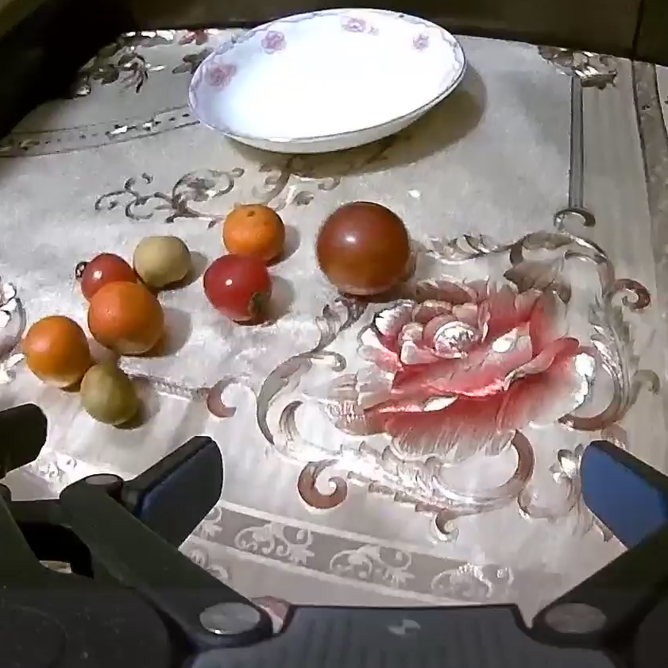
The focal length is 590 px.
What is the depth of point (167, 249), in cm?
27.0
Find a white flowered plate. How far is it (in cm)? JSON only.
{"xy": [330, 79], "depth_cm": 39.0}
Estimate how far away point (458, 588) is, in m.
0.182
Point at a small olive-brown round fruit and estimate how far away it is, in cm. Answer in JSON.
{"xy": [110, 397], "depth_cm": 21.5}
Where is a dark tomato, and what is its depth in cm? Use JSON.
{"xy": [237, 283], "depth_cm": 24.8}
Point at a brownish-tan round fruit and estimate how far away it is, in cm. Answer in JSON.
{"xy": [361, 247], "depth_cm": 24.7}
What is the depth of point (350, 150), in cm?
34.6
